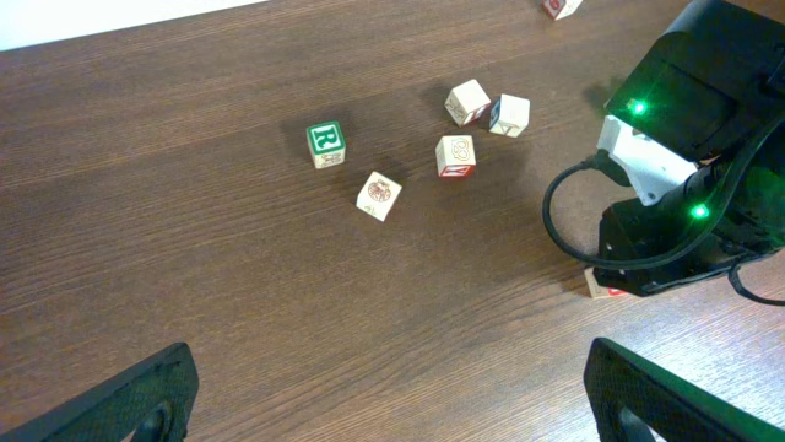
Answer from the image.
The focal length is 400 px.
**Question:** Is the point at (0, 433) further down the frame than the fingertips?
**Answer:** yes

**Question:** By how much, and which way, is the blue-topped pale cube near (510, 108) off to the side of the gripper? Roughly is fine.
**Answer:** right: 0.12 m

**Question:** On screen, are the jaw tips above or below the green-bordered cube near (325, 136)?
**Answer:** below

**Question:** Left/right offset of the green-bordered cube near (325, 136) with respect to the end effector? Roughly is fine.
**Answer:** left: 0.06 m

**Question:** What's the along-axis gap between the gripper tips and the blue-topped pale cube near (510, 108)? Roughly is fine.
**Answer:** 0.34 m

